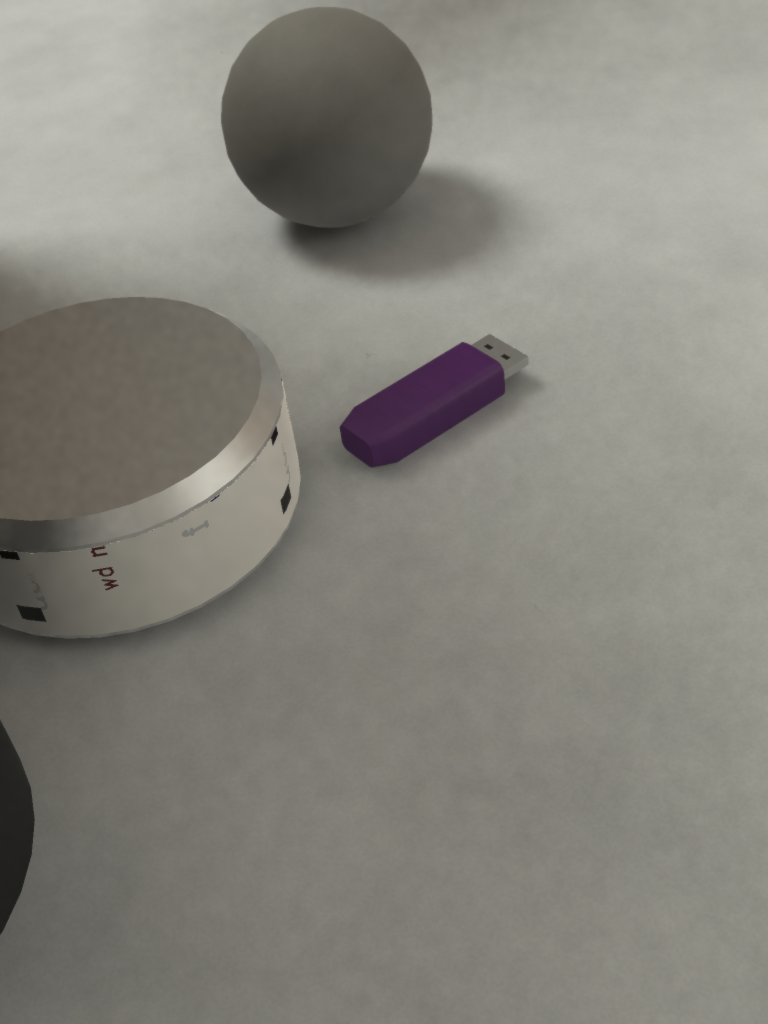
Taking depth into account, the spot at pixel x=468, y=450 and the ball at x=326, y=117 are 4.1 inches apart.
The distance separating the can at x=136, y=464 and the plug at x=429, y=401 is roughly 3.0 inches.
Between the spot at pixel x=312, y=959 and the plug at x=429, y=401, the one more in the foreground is the spot at pixel x=312, y=959.
